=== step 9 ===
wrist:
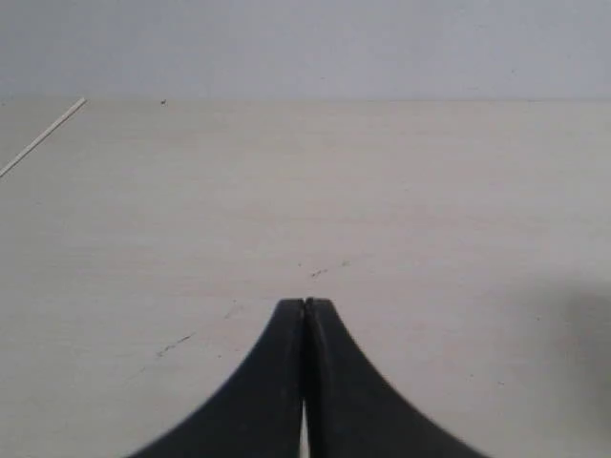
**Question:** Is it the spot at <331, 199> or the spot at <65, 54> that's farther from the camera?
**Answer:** The spot at <65, 54>.

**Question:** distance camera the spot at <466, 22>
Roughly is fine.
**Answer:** Around 59 cm.

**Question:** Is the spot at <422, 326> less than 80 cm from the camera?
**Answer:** yes

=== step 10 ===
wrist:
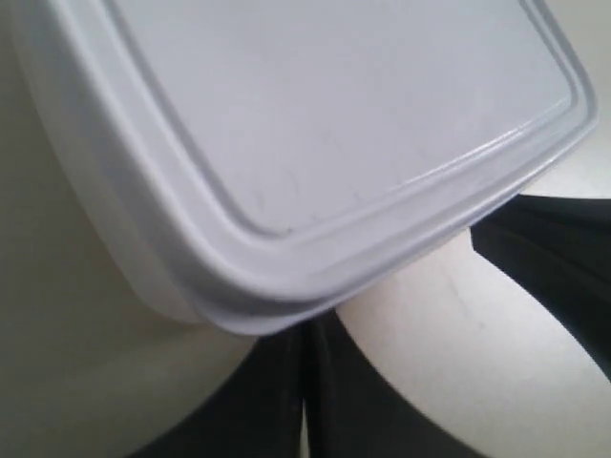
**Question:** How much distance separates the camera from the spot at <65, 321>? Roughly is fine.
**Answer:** Around 13 cm.

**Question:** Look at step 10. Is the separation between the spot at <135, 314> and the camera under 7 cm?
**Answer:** no

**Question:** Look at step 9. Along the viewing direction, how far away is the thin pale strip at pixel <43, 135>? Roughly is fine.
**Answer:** Depth: 62 cm.

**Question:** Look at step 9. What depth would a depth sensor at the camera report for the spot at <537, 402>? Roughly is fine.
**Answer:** Maybe 28 cm.

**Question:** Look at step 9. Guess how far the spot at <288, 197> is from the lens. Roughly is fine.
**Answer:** Roughly 47 cm from the viewpoint.

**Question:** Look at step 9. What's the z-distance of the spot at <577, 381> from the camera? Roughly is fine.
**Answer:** Maybe 29 cm.

